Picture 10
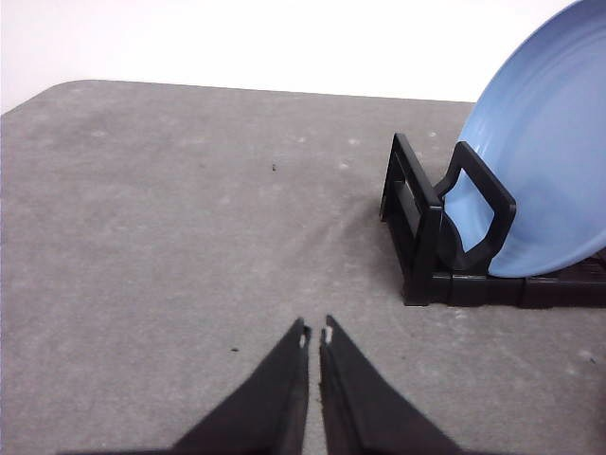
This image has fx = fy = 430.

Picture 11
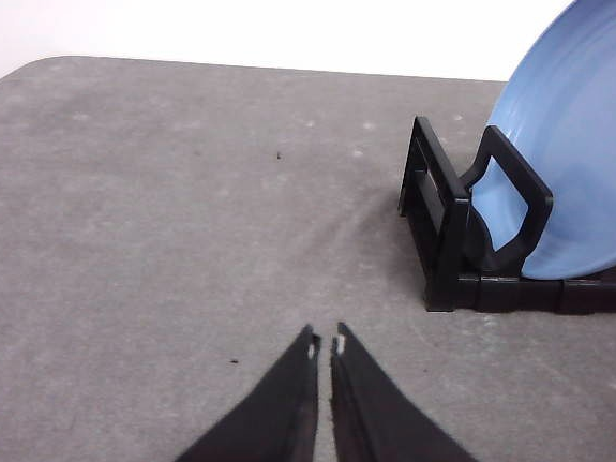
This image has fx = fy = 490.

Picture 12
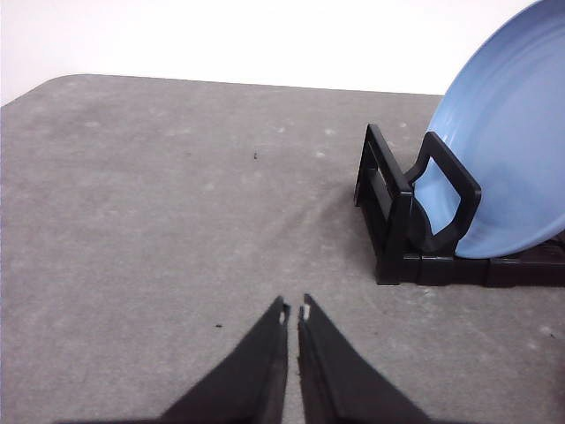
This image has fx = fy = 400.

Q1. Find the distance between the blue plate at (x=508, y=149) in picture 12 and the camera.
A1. 32.8 cm.

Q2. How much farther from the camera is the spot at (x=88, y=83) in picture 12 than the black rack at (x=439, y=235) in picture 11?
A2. 38.0 cm.

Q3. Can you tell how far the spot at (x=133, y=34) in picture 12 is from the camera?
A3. 65.8 cm.

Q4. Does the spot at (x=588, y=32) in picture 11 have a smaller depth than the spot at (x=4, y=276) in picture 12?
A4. No.

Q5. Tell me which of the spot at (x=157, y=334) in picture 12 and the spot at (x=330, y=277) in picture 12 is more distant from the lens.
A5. The spot at (x=330, y=277) in picture 12.

